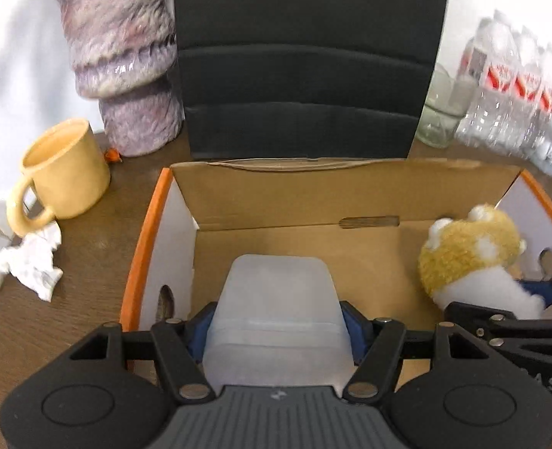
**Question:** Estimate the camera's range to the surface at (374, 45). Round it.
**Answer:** ~9 in

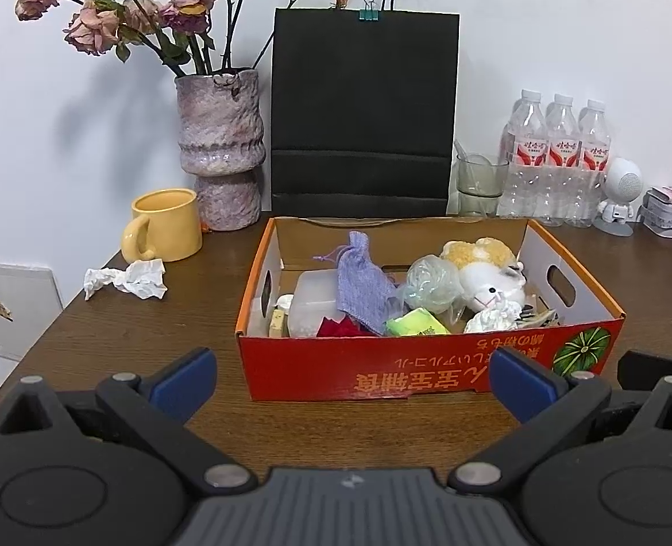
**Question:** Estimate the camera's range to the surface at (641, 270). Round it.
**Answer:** ~21 in

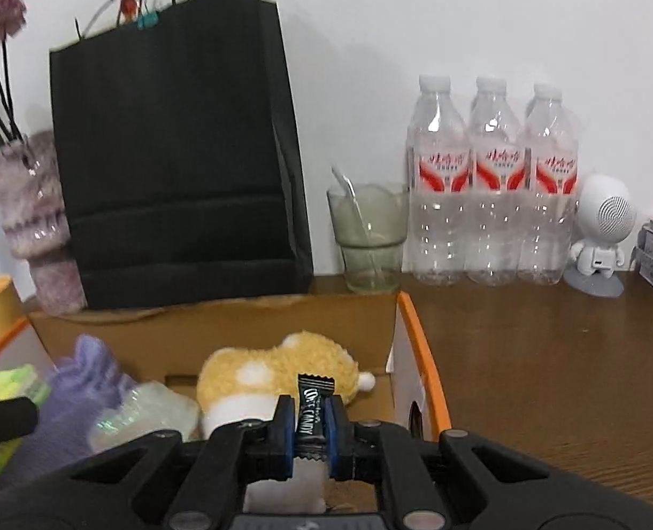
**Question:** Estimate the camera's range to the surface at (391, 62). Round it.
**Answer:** ~15 in

